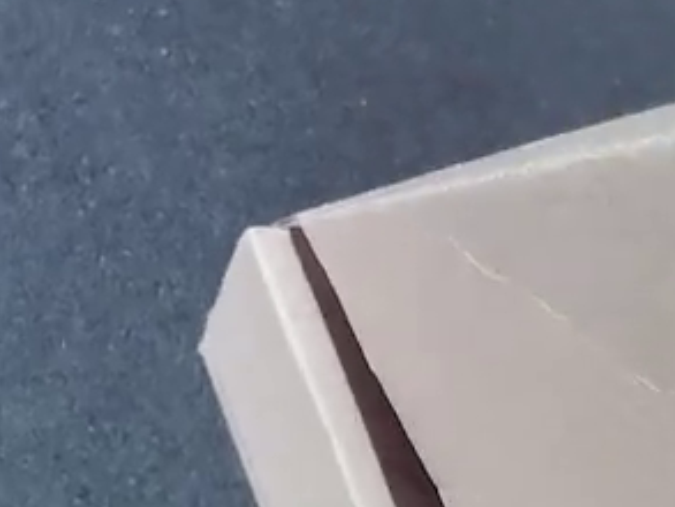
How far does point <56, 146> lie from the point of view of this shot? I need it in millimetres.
282 millimetres
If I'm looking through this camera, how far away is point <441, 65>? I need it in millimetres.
307 millimetres
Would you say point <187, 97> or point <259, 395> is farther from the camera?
point <187, 97>
